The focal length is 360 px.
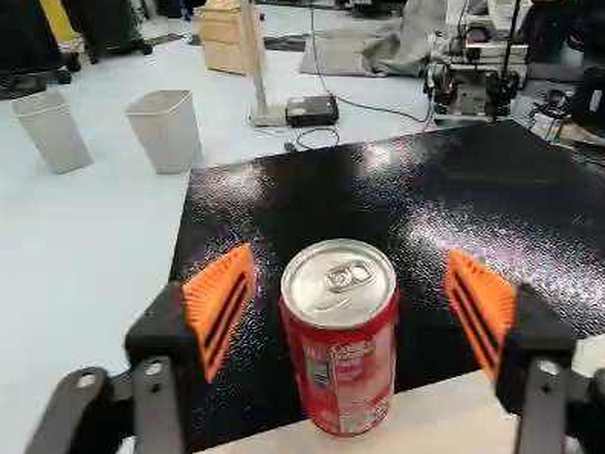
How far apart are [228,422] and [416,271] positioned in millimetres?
176

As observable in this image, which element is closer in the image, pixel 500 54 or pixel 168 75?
pixel 500 54

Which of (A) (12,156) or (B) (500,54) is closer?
(B) (500,54)

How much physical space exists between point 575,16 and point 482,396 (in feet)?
8.868

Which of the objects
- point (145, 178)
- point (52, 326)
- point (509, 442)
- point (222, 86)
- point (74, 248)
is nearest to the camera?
point (509, 442)

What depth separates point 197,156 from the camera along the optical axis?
2.126m

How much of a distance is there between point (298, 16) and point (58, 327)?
5677mm

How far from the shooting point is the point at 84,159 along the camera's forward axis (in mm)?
2239

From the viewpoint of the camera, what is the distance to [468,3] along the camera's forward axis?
1901mm

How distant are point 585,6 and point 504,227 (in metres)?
2.467

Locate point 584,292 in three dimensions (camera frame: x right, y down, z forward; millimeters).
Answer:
(222, 53, 266)

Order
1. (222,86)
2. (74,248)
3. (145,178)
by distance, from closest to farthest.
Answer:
1. (74,248)
2. (145,178)
3. (222,86)

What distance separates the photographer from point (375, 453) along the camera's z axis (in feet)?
0.698

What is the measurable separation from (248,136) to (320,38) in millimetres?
2330

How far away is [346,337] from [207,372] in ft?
0.187

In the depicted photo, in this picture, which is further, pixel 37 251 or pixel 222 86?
pixel 222 86

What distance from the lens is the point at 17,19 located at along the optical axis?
3195 mm

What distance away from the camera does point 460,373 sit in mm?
239

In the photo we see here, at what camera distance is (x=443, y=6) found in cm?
236.8

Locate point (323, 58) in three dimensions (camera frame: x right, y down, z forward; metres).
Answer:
(0.200, -1.642, 3.435)

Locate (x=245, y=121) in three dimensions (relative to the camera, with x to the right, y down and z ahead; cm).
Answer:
(-39.4, -74.2, 257.8)

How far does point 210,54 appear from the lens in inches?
135.85

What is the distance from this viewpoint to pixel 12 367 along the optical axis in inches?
49.76
